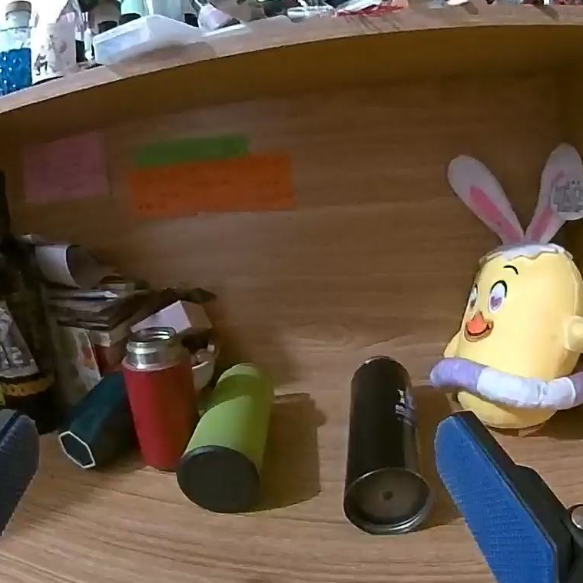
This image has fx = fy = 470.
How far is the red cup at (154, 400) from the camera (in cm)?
42.8
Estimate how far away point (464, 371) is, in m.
0.37
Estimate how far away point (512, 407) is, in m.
0.34
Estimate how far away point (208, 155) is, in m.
0.56
